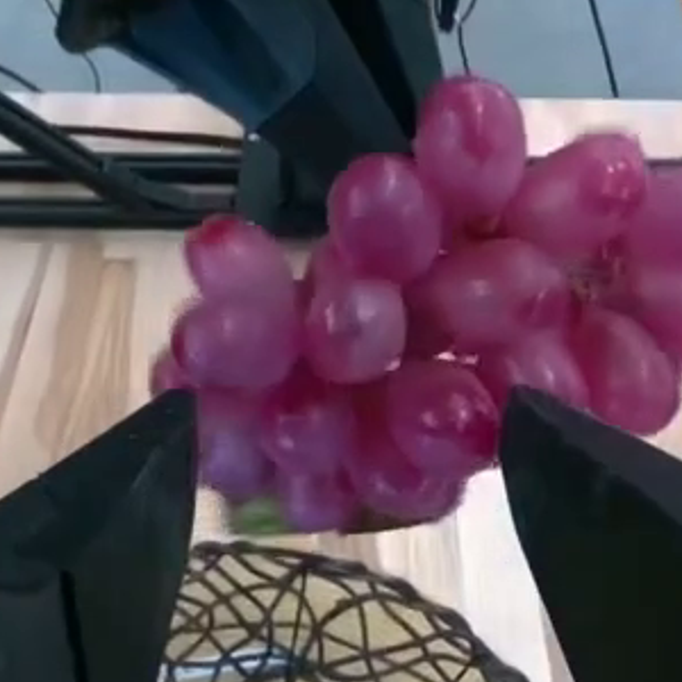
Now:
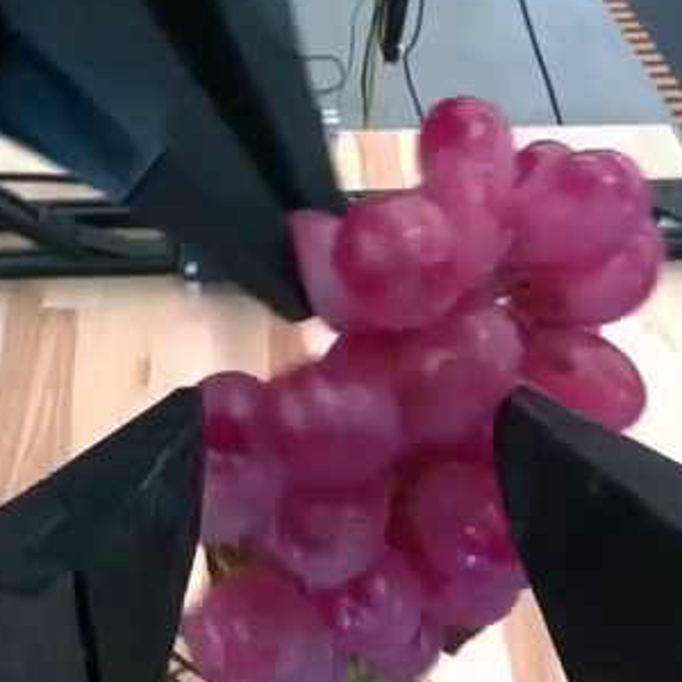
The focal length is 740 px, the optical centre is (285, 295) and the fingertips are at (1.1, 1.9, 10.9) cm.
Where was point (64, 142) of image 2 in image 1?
[208, 75]
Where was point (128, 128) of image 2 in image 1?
[280, 60]
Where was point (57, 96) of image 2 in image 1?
[210, 34]
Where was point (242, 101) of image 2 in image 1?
[376, 40]
